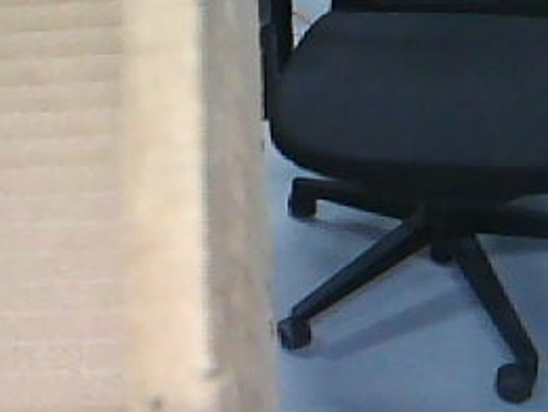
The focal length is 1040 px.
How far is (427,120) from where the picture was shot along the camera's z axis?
1374 millimetres

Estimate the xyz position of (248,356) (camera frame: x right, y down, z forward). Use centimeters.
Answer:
(-0.2, 1.4, 9.5)

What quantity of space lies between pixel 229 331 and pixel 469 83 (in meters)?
1.380

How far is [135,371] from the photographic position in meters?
0.077

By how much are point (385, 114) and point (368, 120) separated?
0.027m

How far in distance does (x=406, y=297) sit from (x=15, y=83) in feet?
4.807

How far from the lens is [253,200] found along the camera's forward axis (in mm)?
120

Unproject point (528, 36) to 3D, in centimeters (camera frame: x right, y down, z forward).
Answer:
(36.6, -24.4, 154.4)

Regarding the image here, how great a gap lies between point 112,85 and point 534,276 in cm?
153.8

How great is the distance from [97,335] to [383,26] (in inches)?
54.72

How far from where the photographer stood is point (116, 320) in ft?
0.980

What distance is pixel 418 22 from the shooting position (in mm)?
1635

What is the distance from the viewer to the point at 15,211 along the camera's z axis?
0.274 meters

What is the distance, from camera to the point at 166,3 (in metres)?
0.088

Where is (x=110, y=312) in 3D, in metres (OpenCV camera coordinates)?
(-0.046, 0.030, 0.288)

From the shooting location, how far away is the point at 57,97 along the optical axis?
297 mm

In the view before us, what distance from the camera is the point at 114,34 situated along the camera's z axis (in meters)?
0.308
